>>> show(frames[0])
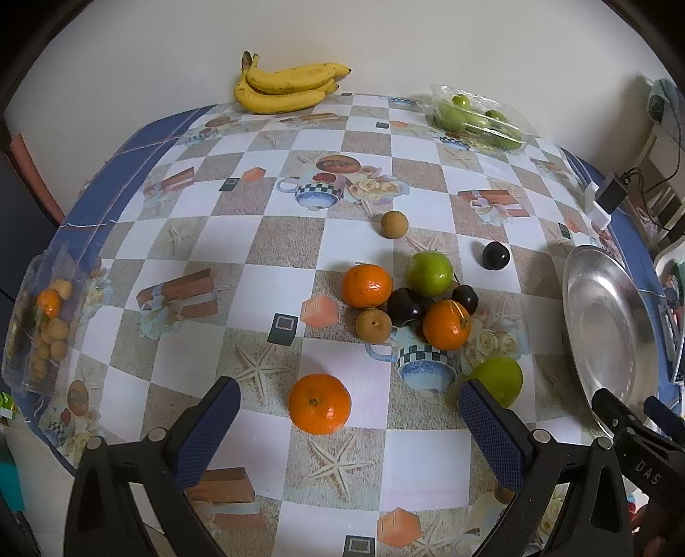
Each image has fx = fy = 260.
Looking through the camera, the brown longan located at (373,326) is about 18.2 centimetres away.
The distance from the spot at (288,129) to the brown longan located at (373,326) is 34.2 centimetres.
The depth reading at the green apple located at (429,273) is 17.5 centimetres.
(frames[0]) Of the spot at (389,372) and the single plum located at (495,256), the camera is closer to the spot at (389,372).
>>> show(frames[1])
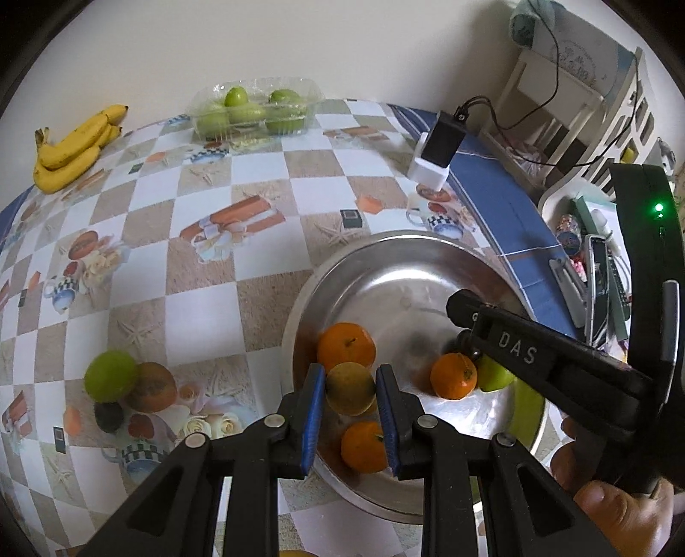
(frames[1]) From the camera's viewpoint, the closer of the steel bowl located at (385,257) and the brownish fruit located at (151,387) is the brownish fruit.
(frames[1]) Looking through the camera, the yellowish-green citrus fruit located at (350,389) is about 11.6 centimetres away.
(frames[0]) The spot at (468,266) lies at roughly 23.4 centimetres from the camera.
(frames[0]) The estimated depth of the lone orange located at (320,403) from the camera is 14.7 centimetres.
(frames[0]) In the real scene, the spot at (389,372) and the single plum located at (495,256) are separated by 14.9 centimetres, point to point.
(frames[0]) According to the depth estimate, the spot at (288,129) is 33.7 centimetres from the camera.
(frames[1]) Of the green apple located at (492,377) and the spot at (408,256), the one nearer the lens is the green apple located at (492,377).
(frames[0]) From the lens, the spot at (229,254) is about 23.4 centimetres away.
